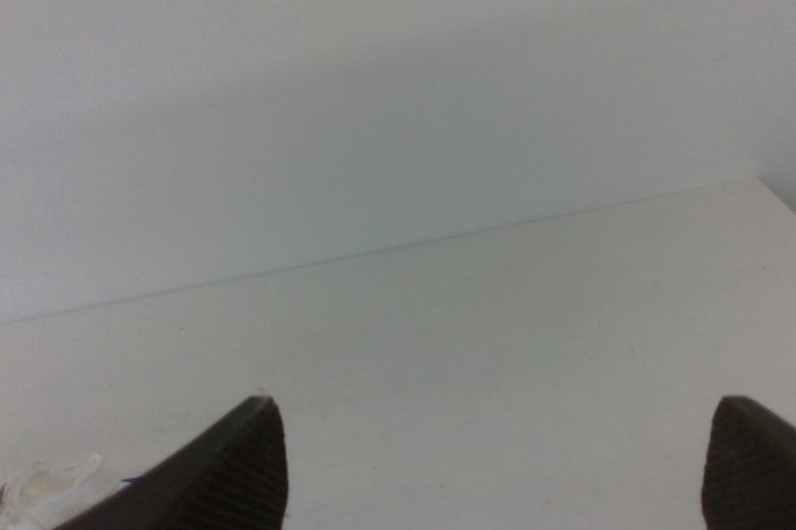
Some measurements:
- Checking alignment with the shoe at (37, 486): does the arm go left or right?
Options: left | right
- left
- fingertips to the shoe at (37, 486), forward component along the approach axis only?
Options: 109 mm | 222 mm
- 222 mm
